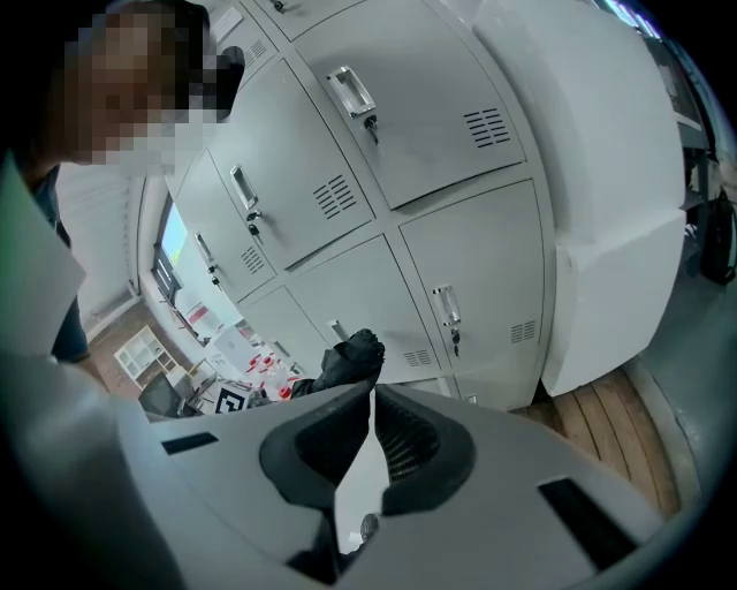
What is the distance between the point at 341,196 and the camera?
304 millimetres

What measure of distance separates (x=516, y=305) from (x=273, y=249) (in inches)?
24.25

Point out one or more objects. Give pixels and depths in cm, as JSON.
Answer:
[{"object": "lockers", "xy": [413, 138], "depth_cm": 22.9}, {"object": "umbrella", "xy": [352, 357], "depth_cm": 28.5}]

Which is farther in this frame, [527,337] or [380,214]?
[527,337]

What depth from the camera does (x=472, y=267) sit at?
1.094 ft

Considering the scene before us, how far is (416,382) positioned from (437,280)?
0.41 m

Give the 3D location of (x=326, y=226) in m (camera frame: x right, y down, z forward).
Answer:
(-0.091, -0.146, 0.341)

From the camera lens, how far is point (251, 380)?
1118 mm

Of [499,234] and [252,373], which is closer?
[499,234]

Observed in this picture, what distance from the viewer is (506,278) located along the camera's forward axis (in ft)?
1.07

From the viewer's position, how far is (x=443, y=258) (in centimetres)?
33.7

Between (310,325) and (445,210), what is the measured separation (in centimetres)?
47.1

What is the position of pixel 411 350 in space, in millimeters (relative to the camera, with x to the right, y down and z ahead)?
(121, 159, 489)

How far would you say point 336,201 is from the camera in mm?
310

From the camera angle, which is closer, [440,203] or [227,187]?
[440,203]

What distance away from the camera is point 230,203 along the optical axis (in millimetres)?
343

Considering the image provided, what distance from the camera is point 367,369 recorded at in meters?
0.30

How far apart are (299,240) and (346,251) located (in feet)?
0.36
